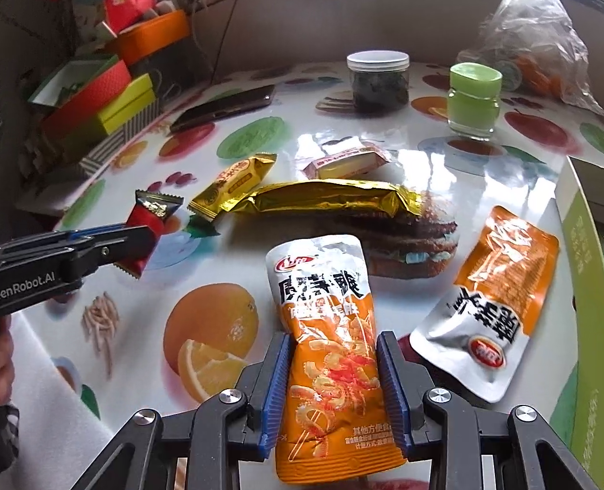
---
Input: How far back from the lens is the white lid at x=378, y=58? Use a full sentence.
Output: The image puts the white lid at x=378, y=58 at a depth of 26.2 cm.
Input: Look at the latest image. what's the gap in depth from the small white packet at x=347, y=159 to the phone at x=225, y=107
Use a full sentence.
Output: Relative to the small white packet at x=347, y=159, the phone at x=225, y=107 is further back by 16.7 cm.
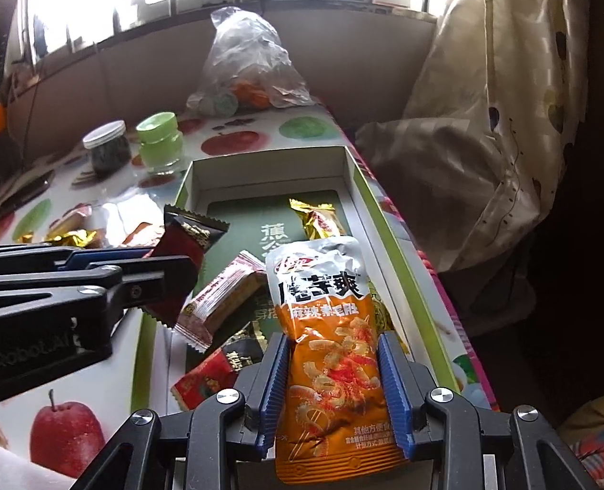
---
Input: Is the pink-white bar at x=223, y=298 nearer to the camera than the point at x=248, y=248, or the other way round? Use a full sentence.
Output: Depth-wise, of the point at x=248, y=248 and the pink-white bar at x=223, y=298, the nearer is the pink-white bar at x=223, y=298.
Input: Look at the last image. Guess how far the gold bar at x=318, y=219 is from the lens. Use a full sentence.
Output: Relative to the camera, the gold bar at x=318, y=219 sits at a depth of 20.2 cm.
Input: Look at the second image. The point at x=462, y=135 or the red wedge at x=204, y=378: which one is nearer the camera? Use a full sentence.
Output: When the point at x=462, y=135 and the red wedge at x=204, y=378 are compared by distance to the camera, the closer is the red wedge at x=204, y=378.
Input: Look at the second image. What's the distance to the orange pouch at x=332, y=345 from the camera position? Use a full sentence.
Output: The range from the camera to the orange pouch at x=332, y=345 is 11.1 cm.
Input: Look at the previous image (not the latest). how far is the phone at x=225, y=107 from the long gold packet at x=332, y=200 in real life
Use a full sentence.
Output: In the real scene, the long gold packet at x=332, y=200 and the phone at x=225, y=107 are separated by 28.8 cm, point to point.
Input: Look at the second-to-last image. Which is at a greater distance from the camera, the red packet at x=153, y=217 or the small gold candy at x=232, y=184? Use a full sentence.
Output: As for the red packet at x=153, y=217 and the small gold candy at x=232, y=184, the farther away is the small gold candy.
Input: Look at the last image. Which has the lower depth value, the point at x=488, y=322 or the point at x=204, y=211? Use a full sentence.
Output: Between the point at x=488, y=322 and the point at x=204, y=211, the one closer to the camera is the point at x=204, y=211.
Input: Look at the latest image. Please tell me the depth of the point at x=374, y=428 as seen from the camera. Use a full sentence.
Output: From where the picture was taken, the point at x=374, y=428 is about 8.7 cm away.
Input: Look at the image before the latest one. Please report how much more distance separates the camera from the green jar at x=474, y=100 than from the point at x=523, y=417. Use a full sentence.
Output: Measured from the camera, the green jar at x=474, y=100 sits behind the point at x=523, y=417 by 15.5 cm.
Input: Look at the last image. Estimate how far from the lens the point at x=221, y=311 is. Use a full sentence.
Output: The image puts the point at x=221, y=311 at a depth of 16.0 cm.
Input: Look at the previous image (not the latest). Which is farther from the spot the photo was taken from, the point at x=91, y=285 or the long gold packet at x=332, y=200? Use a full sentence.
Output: Comparing how far the point at x=91, y=285 and the long gold packet at x=332, y=200 are from the camera, the farther is the point at x=91, y=285.
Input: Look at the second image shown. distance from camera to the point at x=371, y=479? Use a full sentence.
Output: Seen from the camera, the point at x=371, y=479 lies at a depth of 9.9 cm.
